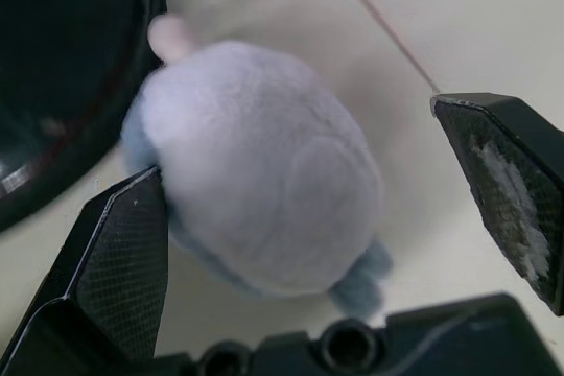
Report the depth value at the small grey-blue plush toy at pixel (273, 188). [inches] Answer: Depth: 3.7in.
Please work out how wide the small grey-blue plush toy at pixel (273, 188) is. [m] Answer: About 0.073m.
